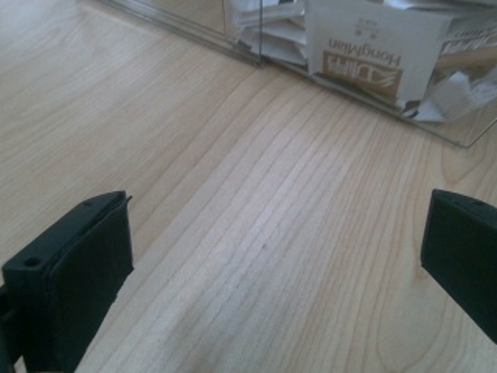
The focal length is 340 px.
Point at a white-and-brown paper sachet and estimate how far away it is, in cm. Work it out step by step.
Position in the image: (375, 42)
Edge pixels: (307, 32), (436, 60)
Size in the image = sqrt((436 - 307)^2 + (60 - 32)^2) = 132 px
True size: about 6.6 cm
Distance from the camera = focal length * true size / size in the image = 340 * 6.6 / 132 = 17.0 cm
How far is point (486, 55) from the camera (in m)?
0.149
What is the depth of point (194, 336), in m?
0.135
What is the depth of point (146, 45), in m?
0.236
